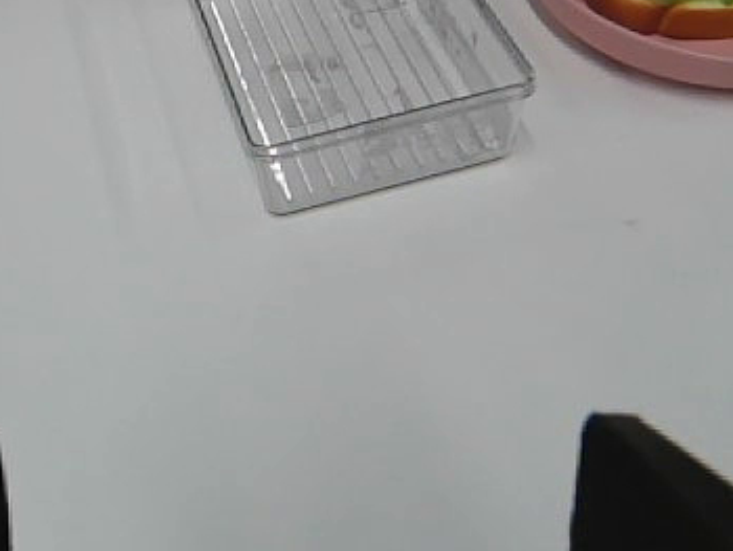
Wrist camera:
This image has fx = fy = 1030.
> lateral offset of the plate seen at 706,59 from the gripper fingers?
Right 20.7 cm.
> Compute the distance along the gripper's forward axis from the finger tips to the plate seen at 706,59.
38.5 cm.
